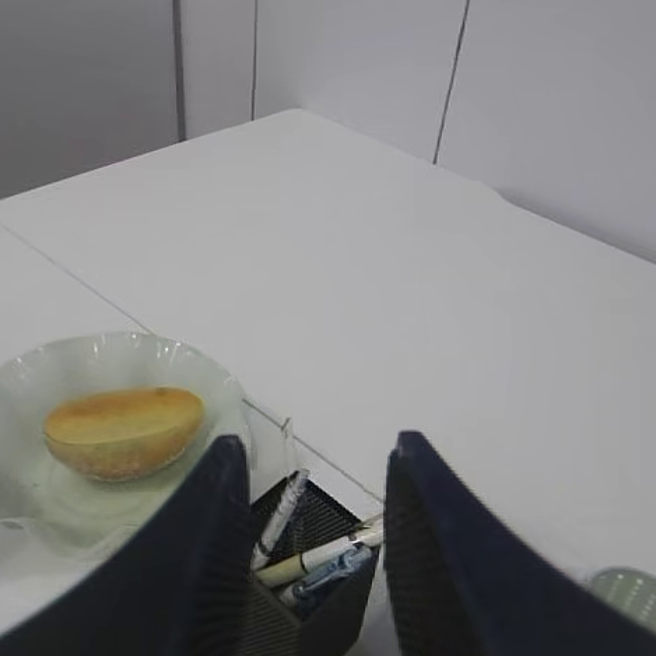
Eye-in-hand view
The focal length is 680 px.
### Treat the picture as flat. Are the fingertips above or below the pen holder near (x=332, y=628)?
The fingertips appear above the pen holder near (x=332, y=628) in the picture.

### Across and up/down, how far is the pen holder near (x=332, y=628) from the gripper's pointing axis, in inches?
It's 0.5 in to the right and 10.5 in down.

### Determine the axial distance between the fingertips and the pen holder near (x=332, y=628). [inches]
Roughly 7.6 in.

